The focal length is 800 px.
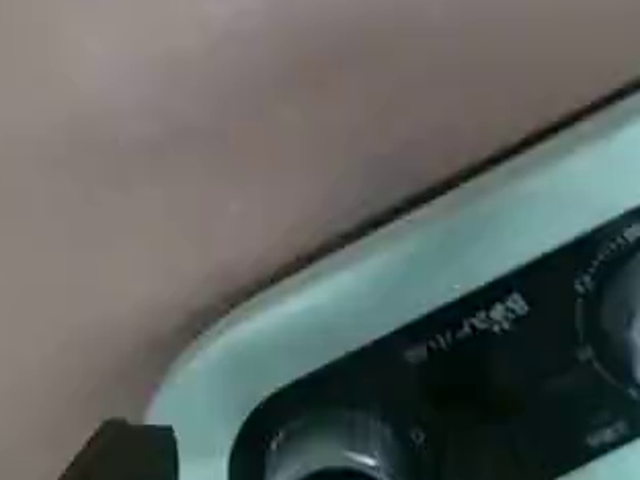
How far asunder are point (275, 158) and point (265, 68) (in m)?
0.025

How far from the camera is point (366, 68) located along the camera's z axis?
0.218 meters

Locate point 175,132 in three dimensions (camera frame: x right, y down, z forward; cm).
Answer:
(-4.0, -3.0, 22.4)

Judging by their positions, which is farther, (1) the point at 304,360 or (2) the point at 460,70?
(2) the point at 460,70

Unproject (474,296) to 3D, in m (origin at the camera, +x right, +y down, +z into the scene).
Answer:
(0.034, 0.012, 0.174)

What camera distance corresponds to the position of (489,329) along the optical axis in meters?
0.176

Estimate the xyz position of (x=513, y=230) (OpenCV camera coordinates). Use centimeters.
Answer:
(4.2, -0.2, 17.0)

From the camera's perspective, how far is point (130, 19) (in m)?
0.217

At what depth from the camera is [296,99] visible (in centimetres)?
22.0

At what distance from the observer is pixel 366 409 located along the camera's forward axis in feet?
0.596

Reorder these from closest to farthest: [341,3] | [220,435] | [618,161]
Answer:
1. [618,161]
2. [220,435]
3. [341,3]

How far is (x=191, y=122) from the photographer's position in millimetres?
223

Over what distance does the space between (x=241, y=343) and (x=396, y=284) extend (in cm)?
3.7

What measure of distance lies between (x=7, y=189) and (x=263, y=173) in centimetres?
7.3

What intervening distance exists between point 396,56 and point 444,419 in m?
0.098

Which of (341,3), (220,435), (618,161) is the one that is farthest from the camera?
(341,3)

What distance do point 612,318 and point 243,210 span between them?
0.355ft

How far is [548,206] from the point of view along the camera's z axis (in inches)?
6.64

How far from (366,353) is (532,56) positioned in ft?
0.319

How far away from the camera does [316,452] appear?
0.169 meters

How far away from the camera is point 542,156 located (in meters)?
0.175

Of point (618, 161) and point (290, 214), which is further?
point (290, 214)
